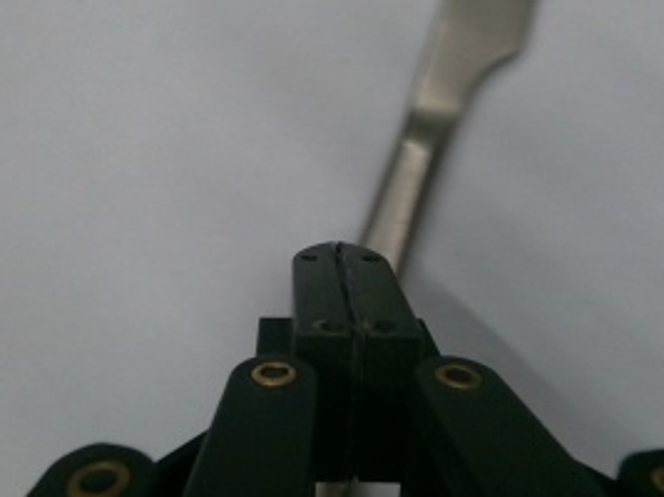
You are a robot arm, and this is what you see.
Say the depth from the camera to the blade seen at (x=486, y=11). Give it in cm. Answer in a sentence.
From where the picture was taken, the blade seen at (x=486, y=11) is about 13.4 centimeters away.
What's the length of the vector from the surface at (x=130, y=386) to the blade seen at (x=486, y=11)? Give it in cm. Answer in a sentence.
As the crow flies, the surface at (x=130, y=386) to the blade seen at (x=486, y=11) is 12.2 centimeters.
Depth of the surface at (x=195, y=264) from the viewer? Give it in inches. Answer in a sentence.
The z-distance from the camera to the surface at (x=195, y=264) is 4.8 inches.
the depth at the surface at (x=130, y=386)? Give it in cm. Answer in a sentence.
Measured from the camera, the surface at (x=130, y=386) is 11.8 centimeters away.
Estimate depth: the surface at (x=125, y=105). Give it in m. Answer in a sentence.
The z-distance from the camera to the surface at (x=125, y=105) is 0.132 meters.
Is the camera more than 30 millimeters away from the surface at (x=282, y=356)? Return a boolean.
true
